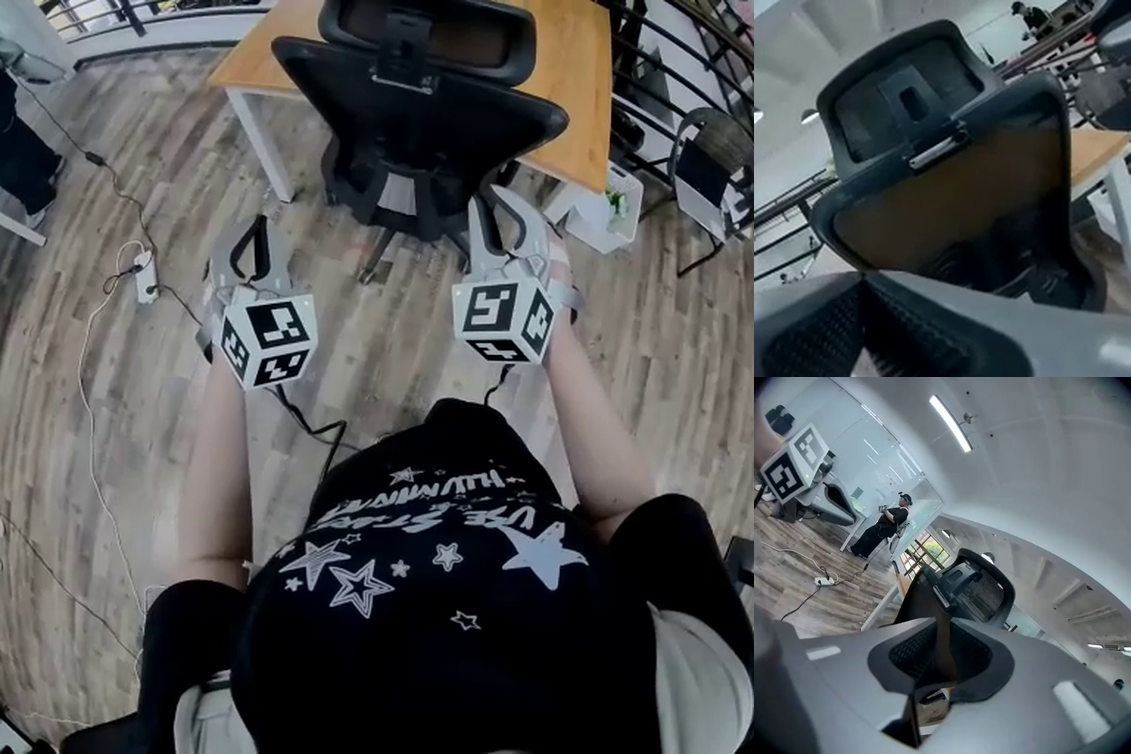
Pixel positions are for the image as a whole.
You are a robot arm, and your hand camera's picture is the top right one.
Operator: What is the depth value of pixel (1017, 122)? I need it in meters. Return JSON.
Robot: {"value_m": 0.432}
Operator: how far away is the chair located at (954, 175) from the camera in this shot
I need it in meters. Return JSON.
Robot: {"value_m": 0.452}
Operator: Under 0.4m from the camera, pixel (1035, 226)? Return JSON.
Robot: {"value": false}
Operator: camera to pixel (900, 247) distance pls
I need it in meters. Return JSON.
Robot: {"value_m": 0.504}
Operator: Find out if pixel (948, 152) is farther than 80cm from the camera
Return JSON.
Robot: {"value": false}
